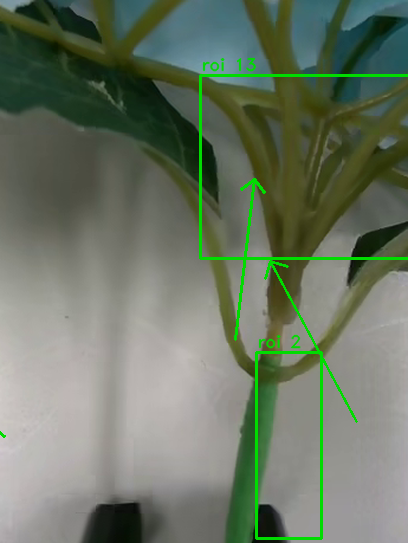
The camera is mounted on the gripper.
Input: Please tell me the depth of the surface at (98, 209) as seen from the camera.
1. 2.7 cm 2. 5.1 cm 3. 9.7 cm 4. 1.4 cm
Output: 3.
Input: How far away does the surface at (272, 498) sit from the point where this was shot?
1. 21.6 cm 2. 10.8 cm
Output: 2.
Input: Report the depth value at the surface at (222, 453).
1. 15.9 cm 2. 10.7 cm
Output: 2.
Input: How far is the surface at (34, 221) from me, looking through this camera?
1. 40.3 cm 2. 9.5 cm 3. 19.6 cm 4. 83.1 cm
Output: 2.
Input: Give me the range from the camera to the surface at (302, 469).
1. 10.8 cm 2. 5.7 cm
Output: 1.
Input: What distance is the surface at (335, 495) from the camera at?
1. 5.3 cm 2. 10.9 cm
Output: 2.
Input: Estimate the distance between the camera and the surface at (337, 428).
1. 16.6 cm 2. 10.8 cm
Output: 2.
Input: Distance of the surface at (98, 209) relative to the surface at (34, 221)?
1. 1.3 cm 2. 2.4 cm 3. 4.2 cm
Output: 1.
